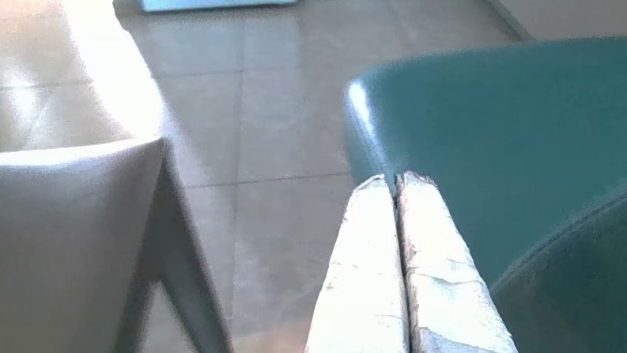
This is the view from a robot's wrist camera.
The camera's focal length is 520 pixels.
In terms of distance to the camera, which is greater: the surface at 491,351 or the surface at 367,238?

The surface at 367,238.

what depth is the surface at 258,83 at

65 inches.

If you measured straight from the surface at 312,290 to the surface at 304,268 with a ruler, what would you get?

2 inches.

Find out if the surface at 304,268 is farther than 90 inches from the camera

Nope.

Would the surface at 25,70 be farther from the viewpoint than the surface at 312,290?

Yep.

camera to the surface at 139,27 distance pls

78 inches.

